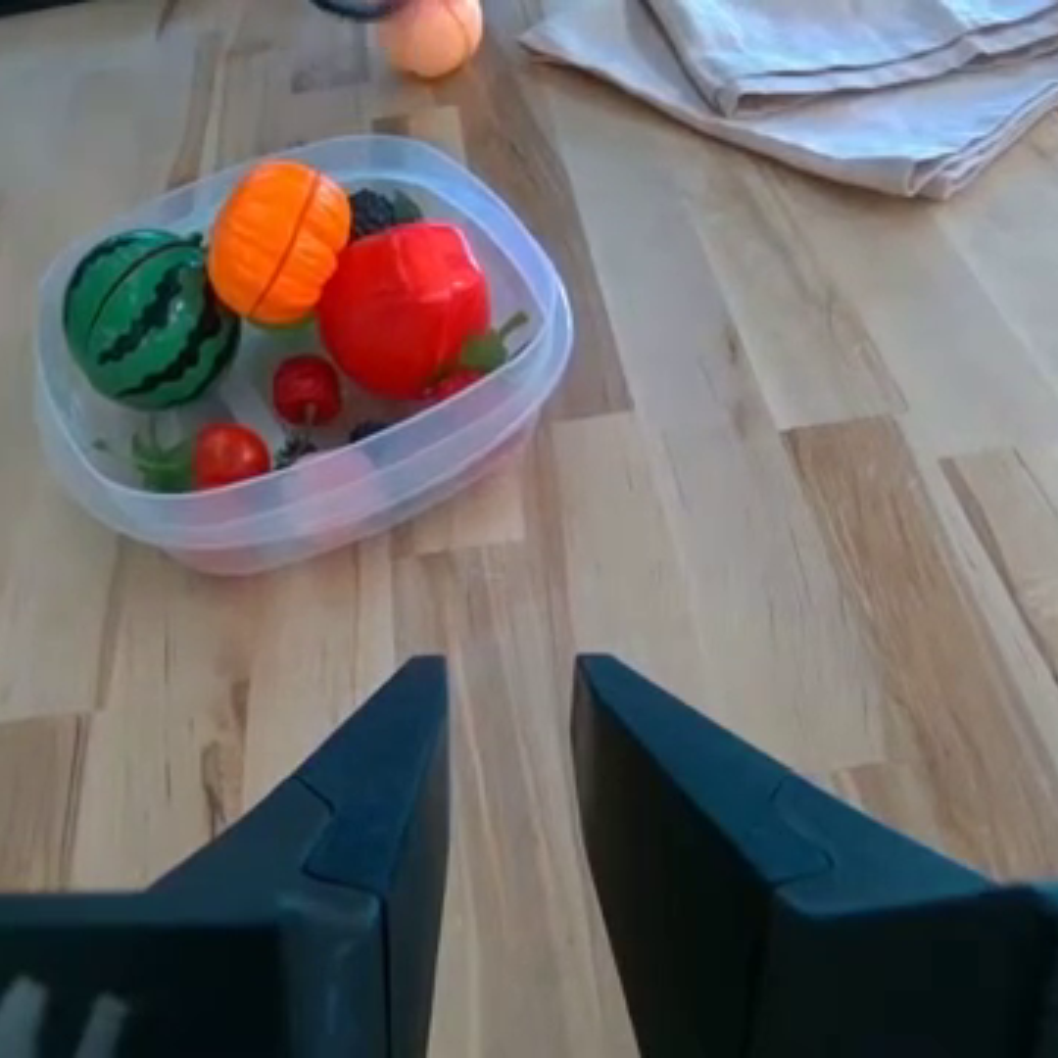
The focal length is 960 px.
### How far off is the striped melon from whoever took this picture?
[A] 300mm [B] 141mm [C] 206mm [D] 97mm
A

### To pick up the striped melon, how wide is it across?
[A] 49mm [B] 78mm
A

